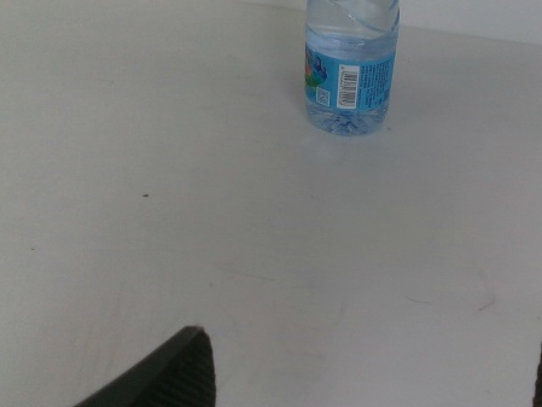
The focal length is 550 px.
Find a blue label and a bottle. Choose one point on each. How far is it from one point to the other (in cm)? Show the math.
Blue label: at (345, 83), depth ≈ 37.1 cm
Bottle: at (351, 30), depth ≈ 36.1 cm
Offset across the image ≈ 3.3 cm
Depth offset = 37.1 - 36.1 = 1.0 cm
Straight-line distance = sqrt(offset across the image^2 + depth offset^2) = sqrt(3.3^2 + 1.0^2) = 3.4 cm
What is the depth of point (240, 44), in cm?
50.1
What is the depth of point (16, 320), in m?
0.259
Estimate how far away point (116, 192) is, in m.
0.334
